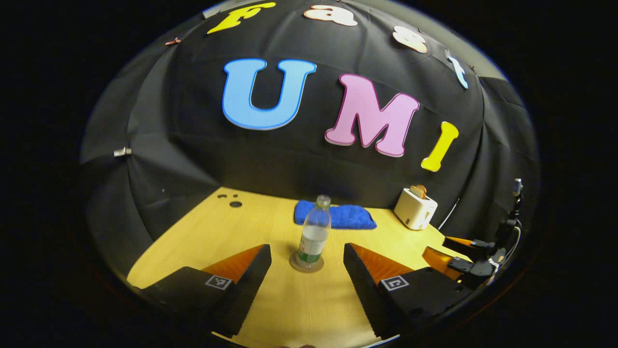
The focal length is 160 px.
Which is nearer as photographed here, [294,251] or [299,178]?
[294,251]

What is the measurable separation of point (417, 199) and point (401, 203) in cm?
11.2

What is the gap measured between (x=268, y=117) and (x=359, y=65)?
16.14 inches

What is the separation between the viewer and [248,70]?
0.40 metres

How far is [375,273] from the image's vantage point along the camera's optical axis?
0.08 m

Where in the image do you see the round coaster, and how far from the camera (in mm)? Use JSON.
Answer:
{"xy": [306, 265], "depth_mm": 345}

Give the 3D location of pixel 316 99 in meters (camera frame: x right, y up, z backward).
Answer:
(0.028, 0.291, -0.463)

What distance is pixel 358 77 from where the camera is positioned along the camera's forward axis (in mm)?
424

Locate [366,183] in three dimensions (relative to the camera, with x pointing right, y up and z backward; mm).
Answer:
(244, -38, -622)

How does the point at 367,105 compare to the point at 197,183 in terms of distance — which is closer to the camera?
the point at 367,105

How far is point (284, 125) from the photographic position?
49.5 cm

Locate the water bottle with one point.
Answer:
[314, 232]

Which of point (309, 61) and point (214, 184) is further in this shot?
point (214, 184)

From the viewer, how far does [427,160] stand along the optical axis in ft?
1.84

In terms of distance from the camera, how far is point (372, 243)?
0.51m

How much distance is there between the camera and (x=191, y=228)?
414 millimetres

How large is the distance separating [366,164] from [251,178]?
465 mm

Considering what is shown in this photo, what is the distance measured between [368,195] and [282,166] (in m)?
0.40

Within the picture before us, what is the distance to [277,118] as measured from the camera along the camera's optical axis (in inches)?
18.83
